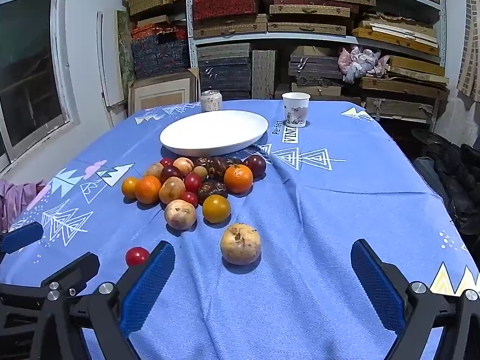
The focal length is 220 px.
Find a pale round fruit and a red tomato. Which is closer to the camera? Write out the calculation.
Pale round fruit: at (240, 240), depth ≈ 22.5 cm
Red tomato: at (188, 196), depth ≈ 30.5 cm
Depths: 22.5 < 30.5
Answer: pale round fruit
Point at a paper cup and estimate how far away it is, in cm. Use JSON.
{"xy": [295, 102], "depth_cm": 52.4}
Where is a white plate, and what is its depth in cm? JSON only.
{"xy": [226, 130], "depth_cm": 54.6}
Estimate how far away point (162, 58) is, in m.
1.443
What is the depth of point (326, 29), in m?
1.162
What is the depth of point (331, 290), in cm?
19.7
